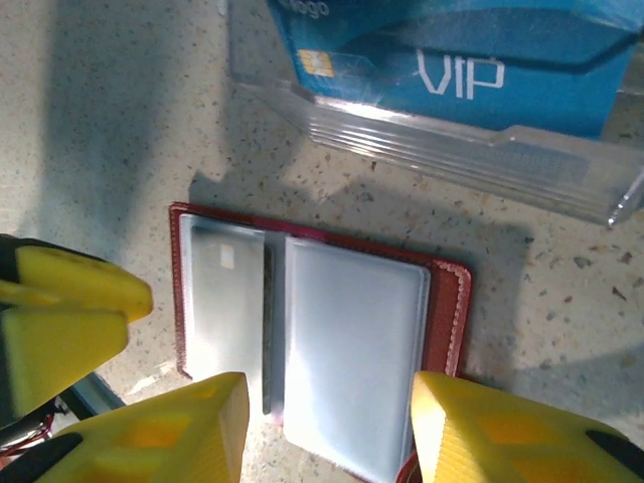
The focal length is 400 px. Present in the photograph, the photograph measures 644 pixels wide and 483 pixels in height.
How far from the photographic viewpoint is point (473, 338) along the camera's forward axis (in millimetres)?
132

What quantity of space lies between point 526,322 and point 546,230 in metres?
0.029

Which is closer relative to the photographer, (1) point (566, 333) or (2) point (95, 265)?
(1) point (566, 333)

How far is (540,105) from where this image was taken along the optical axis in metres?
0.085

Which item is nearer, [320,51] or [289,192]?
[320,51]

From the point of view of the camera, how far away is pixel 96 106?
9.68 inches

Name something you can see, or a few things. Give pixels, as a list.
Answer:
- clear plastic box [443,166]

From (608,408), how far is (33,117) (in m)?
0.392

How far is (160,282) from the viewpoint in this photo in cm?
24.2

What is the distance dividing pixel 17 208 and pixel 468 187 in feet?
1.345

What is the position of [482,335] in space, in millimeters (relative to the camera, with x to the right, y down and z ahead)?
(53, 30, 131)

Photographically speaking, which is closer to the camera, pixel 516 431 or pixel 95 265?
pixel 516 431

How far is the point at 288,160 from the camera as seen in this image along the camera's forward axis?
164 millimetres

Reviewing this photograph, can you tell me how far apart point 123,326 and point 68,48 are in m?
0.210

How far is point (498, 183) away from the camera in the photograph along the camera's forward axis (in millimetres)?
119

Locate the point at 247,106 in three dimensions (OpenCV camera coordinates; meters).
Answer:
(-0.033, -0.061, 0.172)

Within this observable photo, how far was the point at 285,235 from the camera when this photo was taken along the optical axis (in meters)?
0.164

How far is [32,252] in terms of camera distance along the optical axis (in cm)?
17.9
